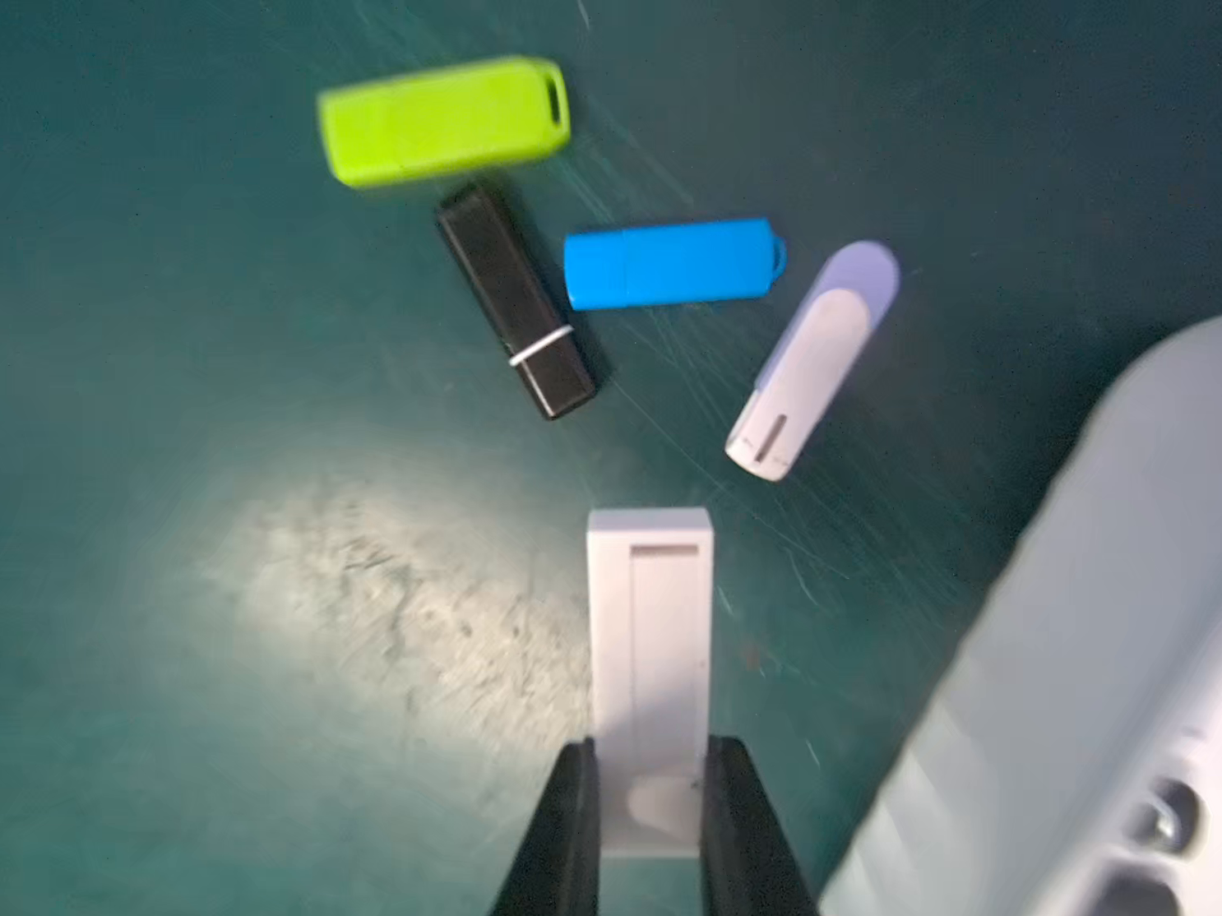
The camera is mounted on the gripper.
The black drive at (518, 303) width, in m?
0.017 m
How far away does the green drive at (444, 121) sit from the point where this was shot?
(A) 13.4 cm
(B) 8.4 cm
A
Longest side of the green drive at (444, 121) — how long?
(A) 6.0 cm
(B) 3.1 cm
A
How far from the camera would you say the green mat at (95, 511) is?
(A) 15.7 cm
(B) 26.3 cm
A
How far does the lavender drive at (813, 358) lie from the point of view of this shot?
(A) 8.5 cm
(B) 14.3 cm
B
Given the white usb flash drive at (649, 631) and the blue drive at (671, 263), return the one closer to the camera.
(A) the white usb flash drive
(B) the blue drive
A
